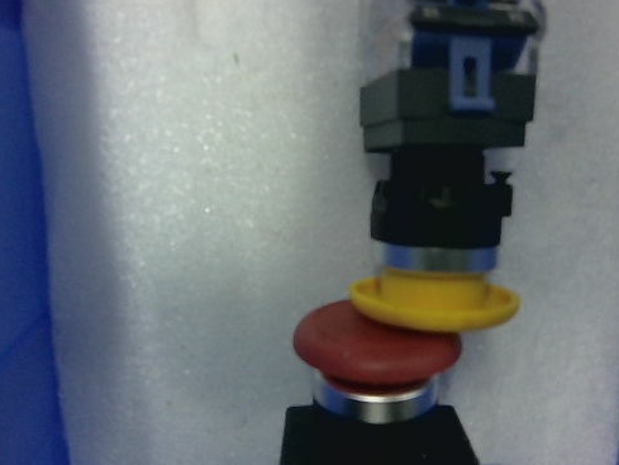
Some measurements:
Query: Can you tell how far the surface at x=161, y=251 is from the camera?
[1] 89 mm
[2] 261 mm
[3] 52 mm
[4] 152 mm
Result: 4
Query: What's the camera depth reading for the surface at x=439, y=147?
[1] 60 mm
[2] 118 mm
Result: 2
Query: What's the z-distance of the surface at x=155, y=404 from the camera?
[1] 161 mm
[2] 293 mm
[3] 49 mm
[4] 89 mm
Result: 1
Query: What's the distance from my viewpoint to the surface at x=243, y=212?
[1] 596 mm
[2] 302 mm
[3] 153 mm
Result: 3
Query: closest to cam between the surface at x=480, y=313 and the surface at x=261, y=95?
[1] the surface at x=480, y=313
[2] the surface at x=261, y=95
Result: 1
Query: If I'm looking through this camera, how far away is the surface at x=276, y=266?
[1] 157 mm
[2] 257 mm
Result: 1
